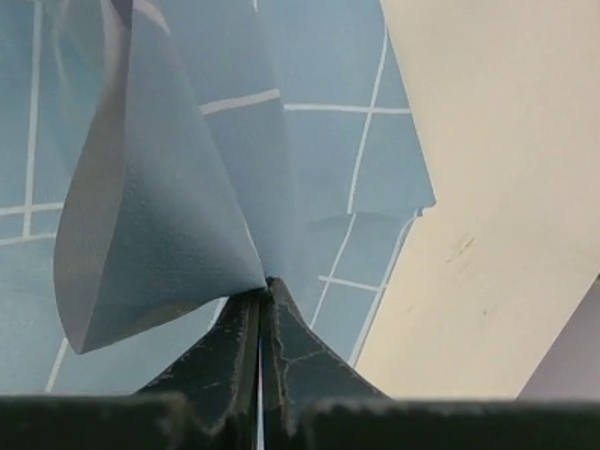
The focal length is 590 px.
- Depth order question: does pixel (593, 362) come after pixel (267, 75) going away from the camera? Answer yes or no.
- yes
- depth of pixel (578, 120)
[millimetres] Tell me briefly.
- In this image, the depth of pixel (578, 120) is roughly 554 mm.
- I want the one farther from the camera, pixel (58, 118) or pixel (437, 388). Tell me briefly.
- Of pixel (58, 118) and pixel (437, 388), the one with the larger depth is pixel (437, 388).
